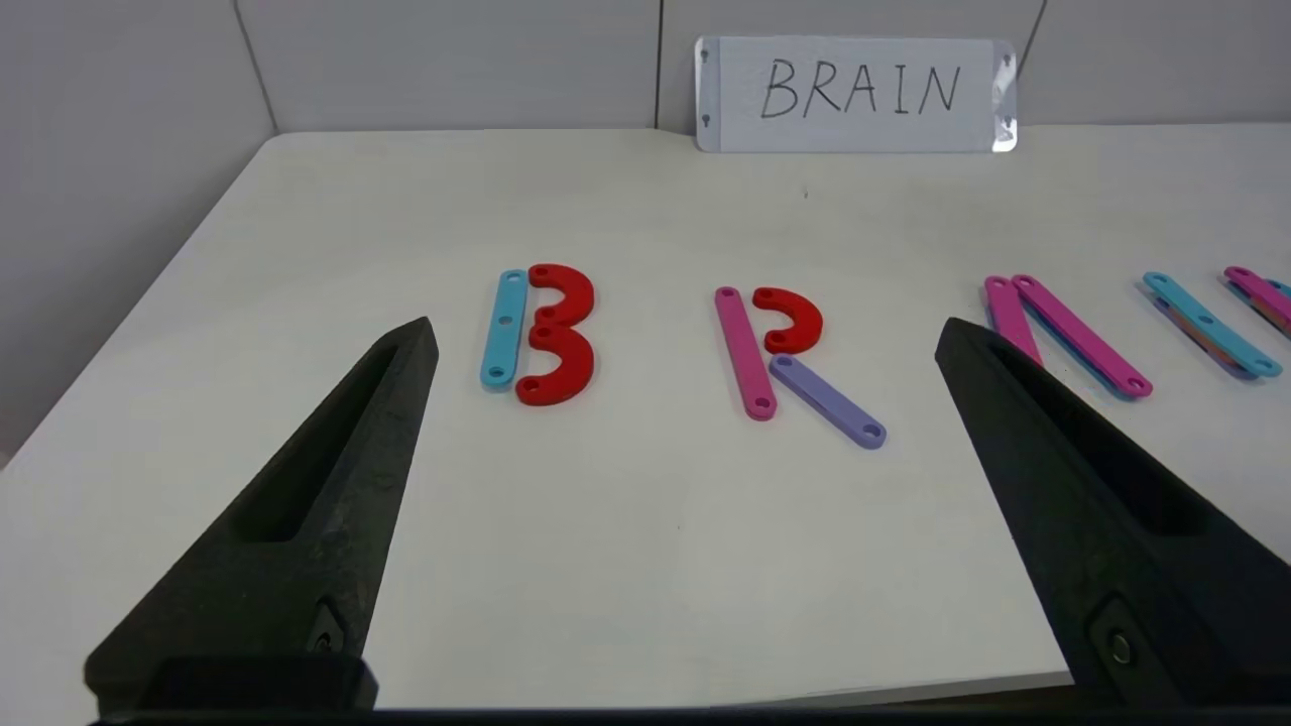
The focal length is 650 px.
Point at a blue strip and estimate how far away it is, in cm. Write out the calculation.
Position in the image: (1257, 364)
Opposite edges: (1145, 274), (1273, 376)
Size in the image = sqrt((1273 - 1145)^2 + (376 - 274)^2) = 164 px
Real size ≈ 10.9 cm
Depth = focal length * real size / size in the image = 650 * 10.9 / 164 = 43.2 cm
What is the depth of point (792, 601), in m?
0.298
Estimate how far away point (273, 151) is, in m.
0.630
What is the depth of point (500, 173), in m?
0.605
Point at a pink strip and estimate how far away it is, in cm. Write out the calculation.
Position in the image: (1109, 364)
Opposite edges: (1013, 277), (1145, 396)
Size in the image = sqrt((1145 - 1013)^2 + (396 - 277)^2) = 178 px
Real size ≈ 12.3 cm
Depth = focal length * real size / size in the image = 650 * 12.3 / 178 = 44.9 cm
